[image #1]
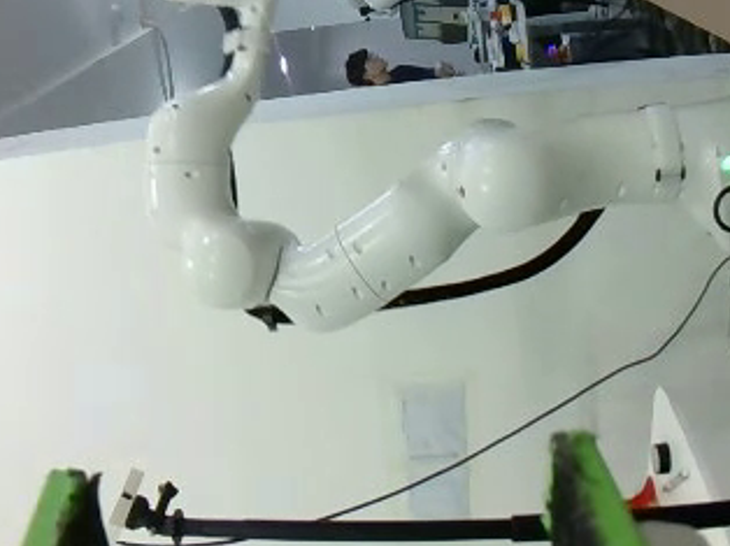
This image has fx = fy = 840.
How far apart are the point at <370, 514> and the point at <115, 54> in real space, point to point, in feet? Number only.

7.0

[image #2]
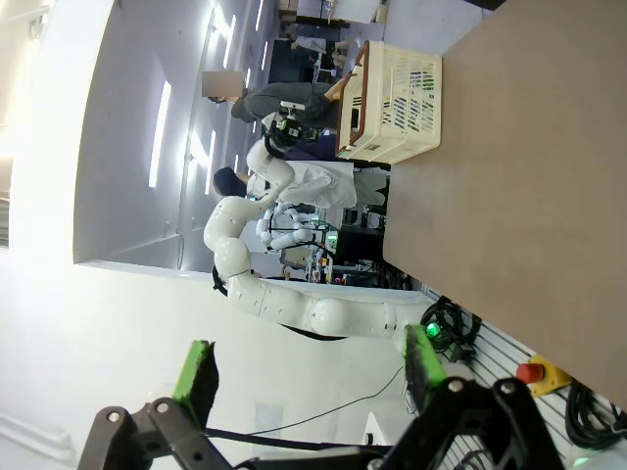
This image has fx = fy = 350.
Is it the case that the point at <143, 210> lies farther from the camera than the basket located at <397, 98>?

Yes

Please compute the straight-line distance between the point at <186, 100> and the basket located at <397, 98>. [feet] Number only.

10.8

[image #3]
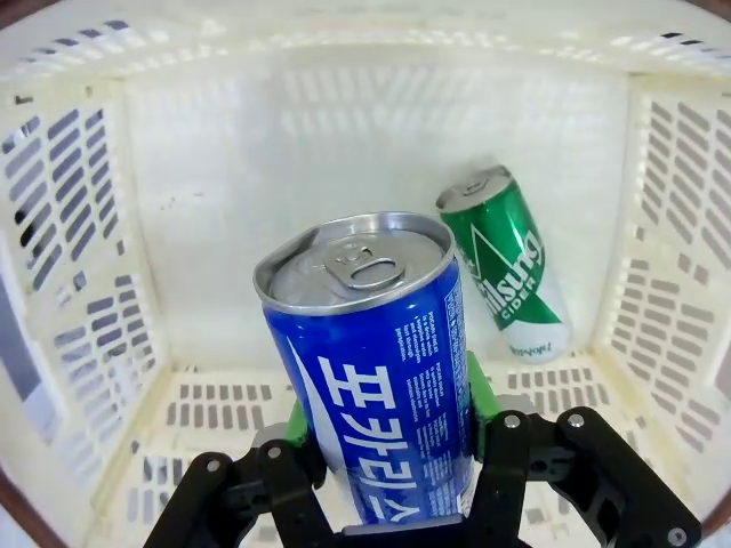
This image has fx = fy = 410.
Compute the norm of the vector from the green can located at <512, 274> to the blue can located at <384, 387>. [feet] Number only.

0.6

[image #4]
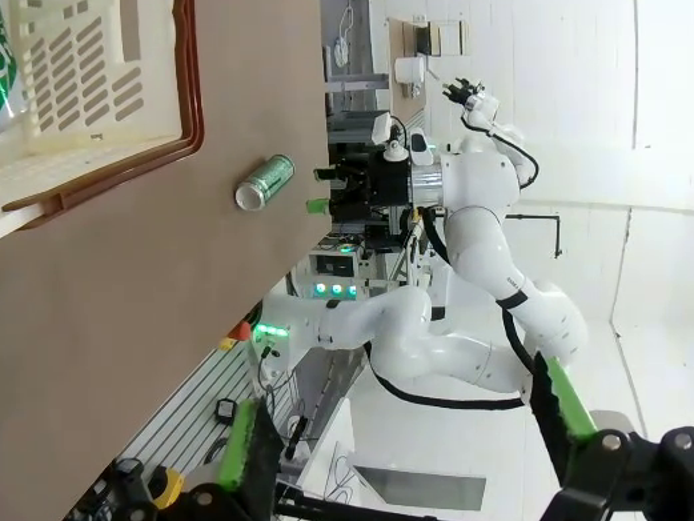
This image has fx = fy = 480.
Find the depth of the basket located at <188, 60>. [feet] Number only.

1.0

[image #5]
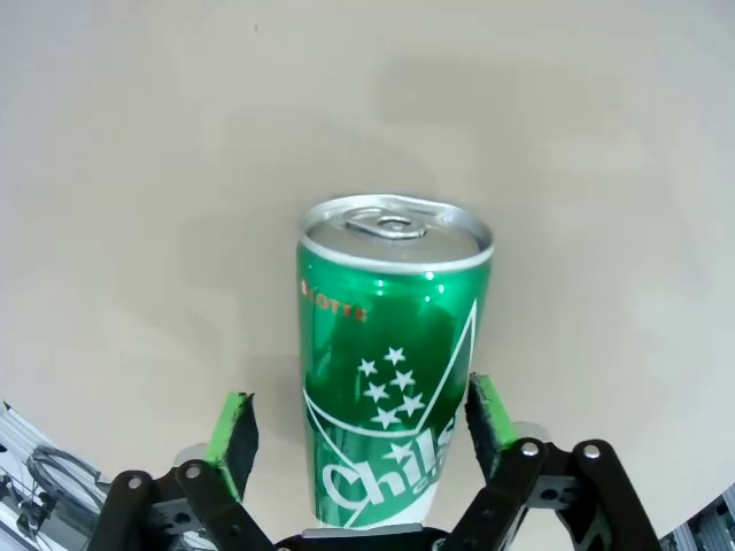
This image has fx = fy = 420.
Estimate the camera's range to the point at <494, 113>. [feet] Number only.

0.4

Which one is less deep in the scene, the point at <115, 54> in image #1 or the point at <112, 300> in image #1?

point at <112, 300> in image #1

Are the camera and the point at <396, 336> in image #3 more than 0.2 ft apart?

Yes

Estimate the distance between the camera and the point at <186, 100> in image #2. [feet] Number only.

11.2

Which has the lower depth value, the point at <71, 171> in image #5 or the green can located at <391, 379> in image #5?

green can located at <391, 379> in image #5

